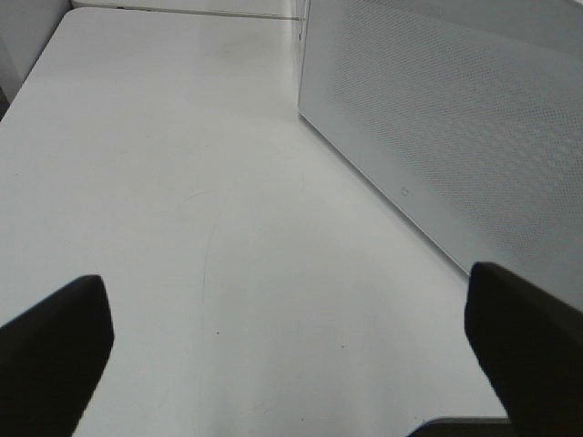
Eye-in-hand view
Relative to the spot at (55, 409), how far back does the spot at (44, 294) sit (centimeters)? Approximately 28.7 centimetres.
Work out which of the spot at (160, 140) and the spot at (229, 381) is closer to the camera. The spot at (229, 381).
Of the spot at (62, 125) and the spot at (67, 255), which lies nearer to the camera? The spot at (67, 255).
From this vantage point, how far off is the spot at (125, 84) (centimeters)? Approximately 57.9 centimetres.
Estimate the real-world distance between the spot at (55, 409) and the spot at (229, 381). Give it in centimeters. Approximately 26.5 centimetres.
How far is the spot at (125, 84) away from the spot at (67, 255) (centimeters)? Approximately 26.1 centimetres.
